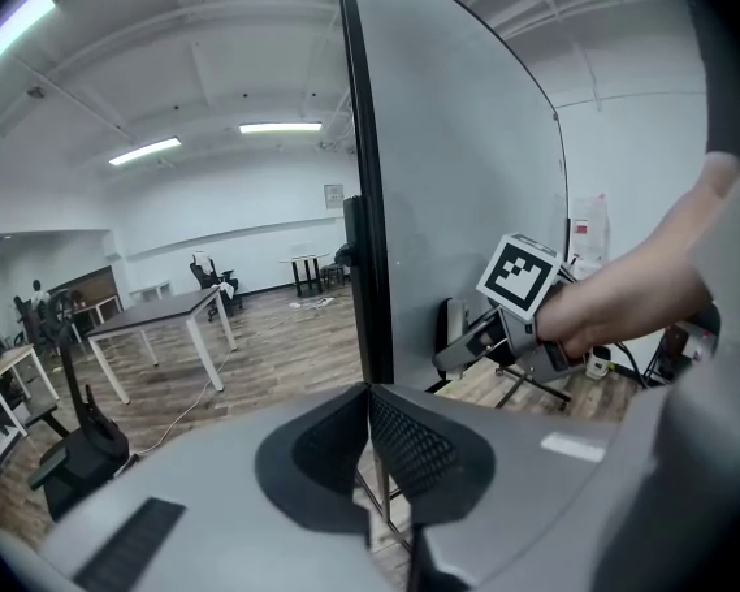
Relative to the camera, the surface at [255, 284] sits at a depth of 12 feet.
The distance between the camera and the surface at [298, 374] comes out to 5 feet.
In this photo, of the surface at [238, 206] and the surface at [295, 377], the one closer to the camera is the surface at [295, 377].
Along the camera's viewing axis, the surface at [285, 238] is 13 feet out.
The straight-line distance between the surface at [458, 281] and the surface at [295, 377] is 5 feet.
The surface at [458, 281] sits 1 foot from the camera.
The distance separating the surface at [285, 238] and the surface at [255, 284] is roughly 4 feet.
